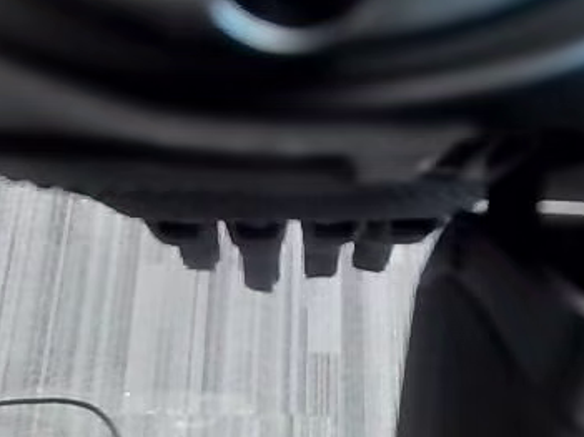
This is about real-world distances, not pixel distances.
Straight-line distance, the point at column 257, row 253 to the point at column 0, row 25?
Approx. 7 centimetres.

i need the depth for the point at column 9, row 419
Approx. 54 centimetres.

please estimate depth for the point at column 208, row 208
Approx. 7 centimetres.

